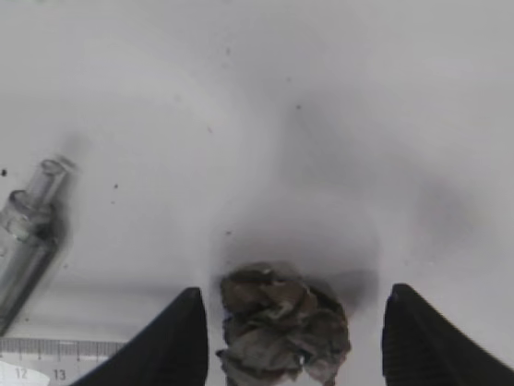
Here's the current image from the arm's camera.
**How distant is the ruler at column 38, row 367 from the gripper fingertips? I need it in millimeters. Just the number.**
73

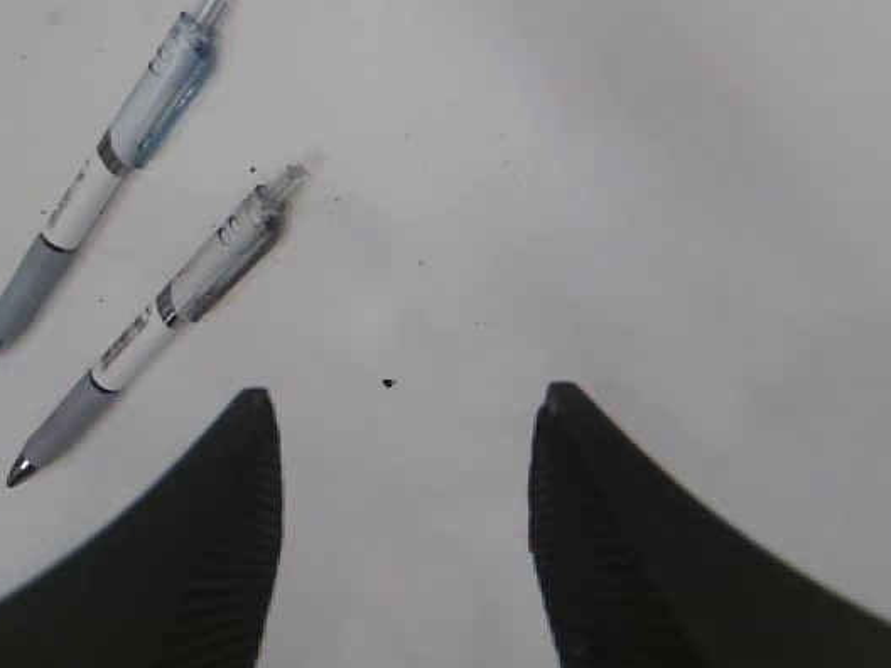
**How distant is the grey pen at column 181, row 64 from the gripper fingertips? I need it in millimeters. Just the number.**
164

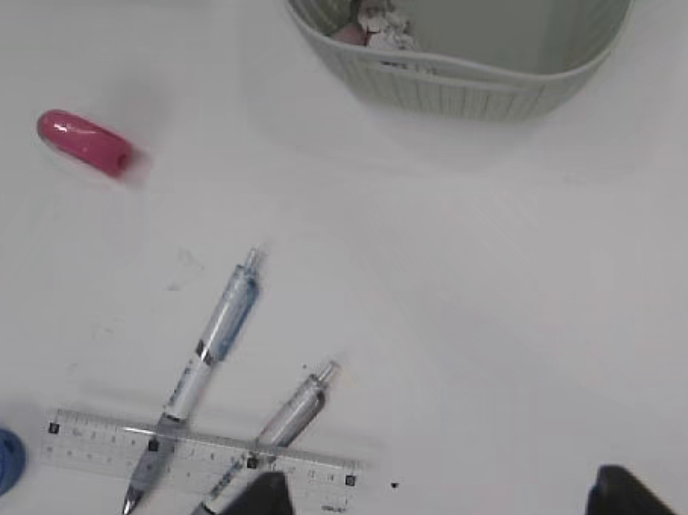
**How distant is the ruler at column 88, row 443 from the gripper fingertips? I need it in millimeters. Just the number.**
312

